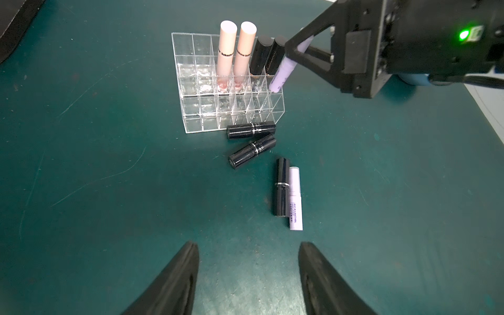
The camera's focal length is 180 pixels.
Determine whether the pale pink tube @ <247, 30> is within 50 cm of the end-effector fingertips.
yes

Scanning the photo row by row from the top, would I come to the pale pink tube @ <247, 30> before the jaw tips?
yes

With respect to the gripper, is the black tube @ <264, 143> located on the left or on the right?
right

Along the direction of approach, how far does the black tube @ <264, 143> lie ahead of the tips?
17.3 cm

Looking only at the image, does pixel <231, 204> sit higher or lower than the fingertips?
higher

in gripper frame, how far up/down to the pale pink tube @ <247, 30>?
11.4 cm up

